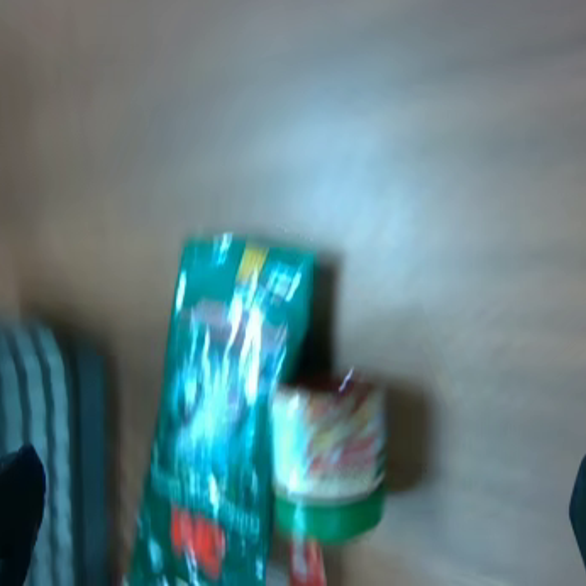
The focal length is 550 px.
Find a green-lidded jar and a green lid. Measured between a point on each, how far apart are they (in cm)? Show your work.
Green-lidded jar: at (331, 407), depth ≈ 30.3 cm
Green lid: at (322, 524), depth ≈ 30.8 cm
Gap in the image plane ≈ 6.7 cm
Depth gap = 30.8 − 30.3 = 0.5 cm
Distance = √(gap in the image plane² + depth gap²) = √(6.7² + 0.5²) = 6.7 cm
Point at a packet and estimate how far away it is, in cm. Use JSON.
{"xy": [239, 315], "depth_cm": 38.1}
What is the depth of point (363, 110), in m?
0.35
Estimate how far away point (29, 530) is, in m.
0.09
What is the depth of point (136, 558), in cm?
43.1
